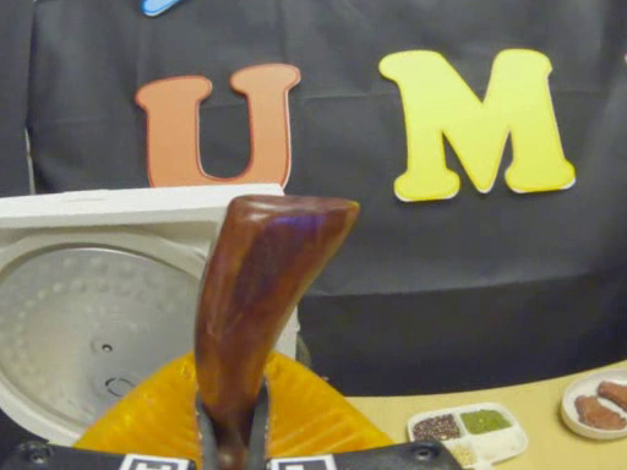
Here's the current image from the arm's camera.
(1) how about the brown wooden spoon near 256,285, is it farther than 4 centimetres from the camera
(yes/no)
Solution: yes
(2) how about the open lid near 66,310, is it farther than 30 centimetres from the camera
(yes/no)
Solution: no
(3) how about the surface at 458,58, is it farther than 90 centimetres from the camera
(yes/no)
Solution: no
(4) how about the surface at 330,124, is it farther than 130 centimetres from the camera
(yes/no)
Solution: no
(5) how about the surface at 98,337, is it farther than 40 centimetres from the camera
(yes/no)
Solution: no
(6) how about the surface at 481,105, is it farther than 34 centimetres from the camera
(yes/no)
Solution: yes
